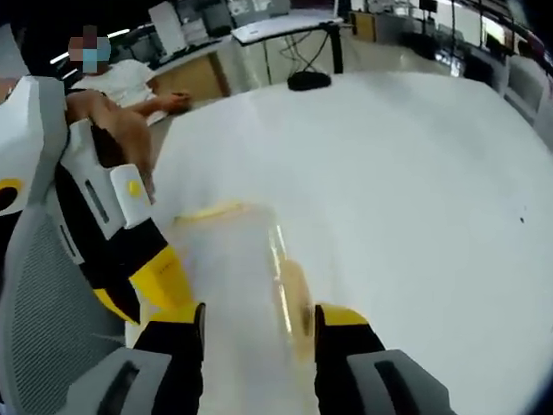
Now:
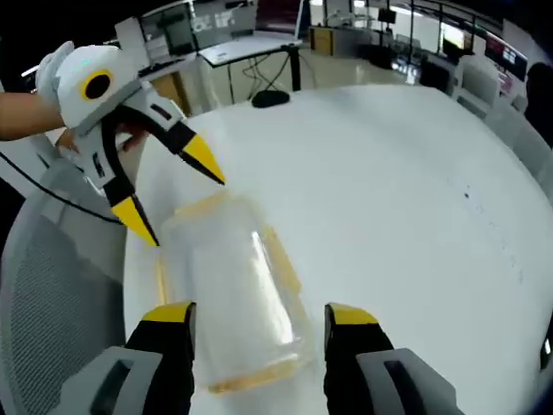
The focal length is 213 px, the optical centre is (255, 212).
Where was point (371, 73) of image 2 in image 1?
[415, 61]
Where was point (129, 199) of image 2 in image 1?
moved
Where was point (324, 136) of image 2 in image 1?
[368, 129]
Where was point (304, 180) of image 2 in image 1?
[341, 184]
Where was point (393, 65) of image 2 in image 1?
[437, 56]
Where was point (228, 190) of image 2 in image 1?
[249, 190]
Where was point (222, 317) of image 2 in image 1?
[222, 344]
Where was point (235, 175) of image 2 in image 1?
[260, 171]
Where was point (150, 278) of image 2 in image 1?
hidden
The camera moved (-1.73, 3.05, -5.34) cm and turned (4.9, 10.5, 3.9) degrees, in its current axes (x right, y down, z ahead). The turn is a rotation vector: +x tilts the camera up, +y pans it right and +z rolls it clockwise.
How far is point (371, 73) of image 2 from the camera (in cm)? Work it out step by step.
In image 1: (415, 61)
Lens distortion: too large to triangulate
Depth by eye ≈ 273.9 cm
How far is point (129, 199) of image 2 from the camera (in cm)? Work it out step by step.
In image 1: it moved, so can't triangulate
Depth by eye ≈ 15.4 cm
